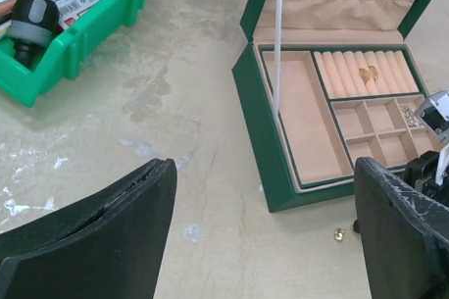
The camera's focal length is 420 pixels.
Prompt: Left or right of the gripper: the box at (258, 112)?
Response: left

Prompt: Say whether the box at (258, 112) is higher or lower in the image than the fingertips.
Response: higher

